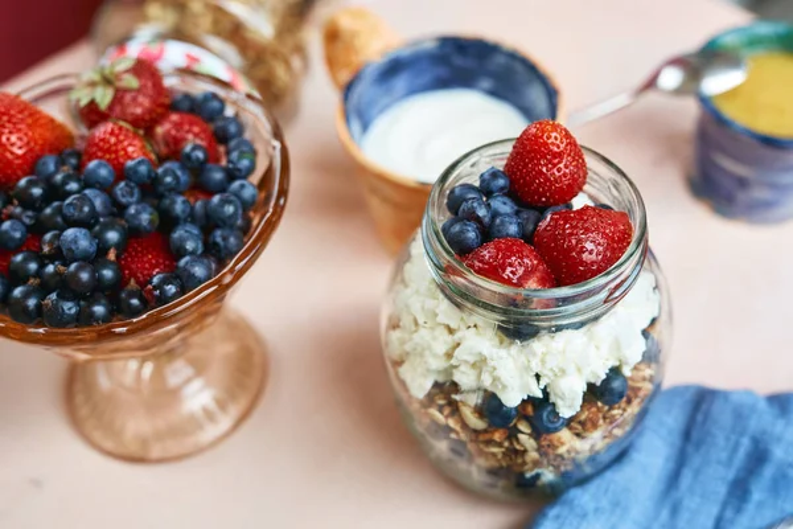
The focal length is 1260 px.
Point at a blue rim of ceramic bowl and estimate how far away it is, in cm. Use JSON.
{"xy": [457, 37], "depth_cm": 56.3}
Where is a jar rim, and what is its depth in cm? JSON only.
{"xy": [493, 287], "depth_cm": 40.1}
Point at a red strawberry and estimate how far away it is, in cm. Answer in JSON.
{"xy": [583, 242], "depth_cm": 40.7}
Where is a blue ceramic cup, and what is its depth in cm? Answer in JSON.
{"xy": [422, 78], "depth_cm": 57.0}
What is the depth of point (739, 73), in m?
0.56
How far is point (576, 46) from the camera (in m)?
0.65
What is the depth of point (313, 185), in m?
0.59
